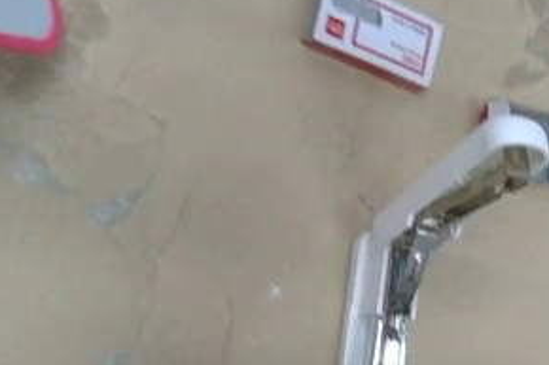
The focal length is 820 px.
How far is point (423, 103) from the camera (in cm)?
43.2
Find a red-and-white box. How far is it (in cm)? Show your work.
Position in the image: (373, 33)
Edges: (318, 7), (436, 59)
Size in pixels = √((436 − 318)² + (59 − 7)²) = 129 px
True size ≈ 6.8 cm
Depth = focal length × true size / size in pixels = 820 × 6.8 / 129 = 43.2 cm
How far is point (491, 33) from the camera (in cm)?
45.4
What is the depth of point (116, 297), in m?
0.360
